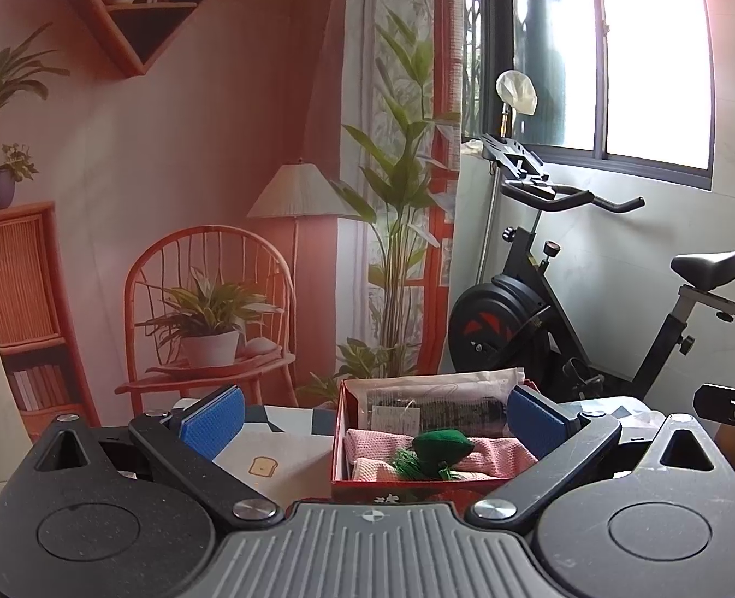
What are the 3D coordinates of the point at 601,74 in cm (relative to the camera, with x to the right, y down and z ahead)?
(94.0, -90.3, 126.2)

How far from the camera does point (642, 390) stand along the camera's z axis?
96.4 cm

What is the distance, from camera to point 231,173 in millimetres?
823

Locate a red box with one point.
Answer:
(338, 437)

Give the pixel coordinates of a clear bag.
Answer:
(436,404)

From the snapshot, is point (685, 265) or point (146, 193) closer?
point (146, 193)

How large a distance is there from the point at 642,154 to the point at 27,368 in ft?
6.64

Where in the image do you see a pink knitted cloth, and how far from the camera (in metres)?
(497, 456), 0.513 metres

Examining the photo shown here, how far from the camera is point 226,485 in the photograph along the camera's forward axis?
0.07 meters

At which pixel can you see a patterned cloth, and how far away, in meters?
(272,453), 0.631 meters

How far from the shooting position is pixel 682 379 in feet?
3.44

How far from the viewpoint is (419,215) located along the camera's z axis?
43.78 inches

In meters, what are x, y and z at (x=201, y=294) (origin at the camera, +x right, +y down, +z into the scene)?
(-0.375, -0.008, 0.873)

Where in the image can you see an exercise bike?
(545,317)

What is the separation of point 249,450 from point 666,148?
5.273 ft

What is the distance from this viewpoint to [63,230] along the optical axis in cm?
65.9

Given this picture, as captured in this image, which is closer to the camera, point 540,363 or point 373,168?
point 373,168

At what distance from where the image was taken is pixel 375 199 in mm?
1028

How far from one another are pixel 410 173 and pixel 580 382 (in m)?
0.72

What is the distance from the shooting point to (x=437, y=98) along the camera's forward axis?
3.377 feet

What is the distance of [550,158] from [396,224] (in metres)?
0.91

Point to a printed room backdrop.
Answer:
(190,195)

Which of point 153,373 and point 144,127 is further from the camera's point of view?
point 153,373
